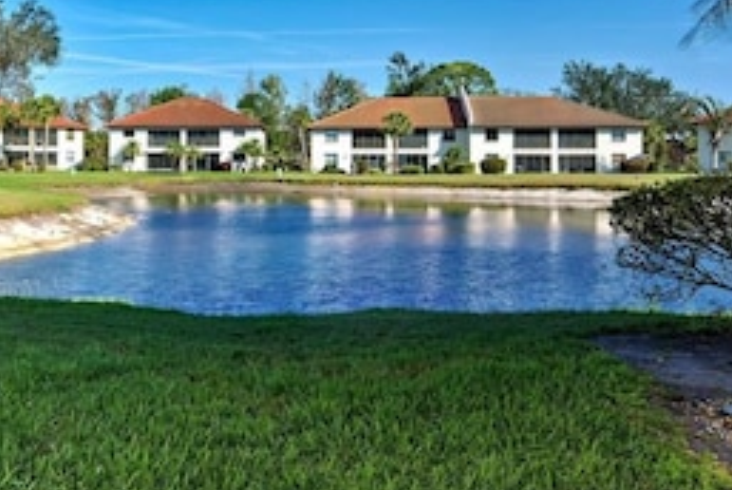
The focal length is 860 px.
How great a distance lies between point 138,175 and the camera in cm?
5681

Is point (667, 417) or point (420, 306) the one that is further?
point (420, 306)

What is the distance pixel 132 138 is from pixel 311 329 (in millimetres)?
62189

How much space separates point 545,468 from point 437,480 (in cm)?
56

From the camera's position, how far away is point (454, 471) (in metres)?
4.19

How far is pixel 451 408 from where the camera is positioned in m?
5.26

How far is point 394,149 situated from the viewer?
64152 mm

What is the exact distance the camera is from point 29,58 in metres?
37.4

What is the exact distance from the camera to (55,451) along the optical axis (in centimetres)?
405

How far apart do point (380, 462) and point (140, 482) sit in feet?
3.61

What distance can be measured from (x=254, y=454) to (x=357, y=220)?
27335 mm

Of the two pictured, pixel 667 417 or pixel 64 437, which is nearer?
pixel 64 437

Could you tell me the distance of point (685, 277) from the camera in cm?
902

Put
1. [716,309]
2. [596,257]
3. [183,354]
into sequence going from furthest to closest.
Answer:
1. [596,257]
2. [716,309]
3. [183,354]

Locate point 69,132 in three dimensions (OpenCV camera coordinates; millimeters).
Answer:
(-25549, -9525, 70643)

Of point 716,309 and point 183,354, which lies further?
point 716,309

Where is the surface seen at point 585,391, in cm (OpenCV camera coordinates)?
(125, 84, 585)

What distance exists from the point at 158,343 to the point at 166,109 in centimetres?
6439

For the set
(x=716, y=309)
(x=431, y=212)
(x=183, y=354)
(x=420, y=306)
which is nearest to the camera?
(x=183, y=354)

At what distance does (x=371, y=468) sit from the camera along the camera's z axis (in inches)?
161

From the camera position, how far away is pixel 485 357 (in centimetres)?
684

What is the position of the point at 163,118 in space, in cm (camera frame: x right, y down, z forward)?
(-1656, -1030, 6834)

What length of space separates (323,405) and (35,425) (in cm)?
161
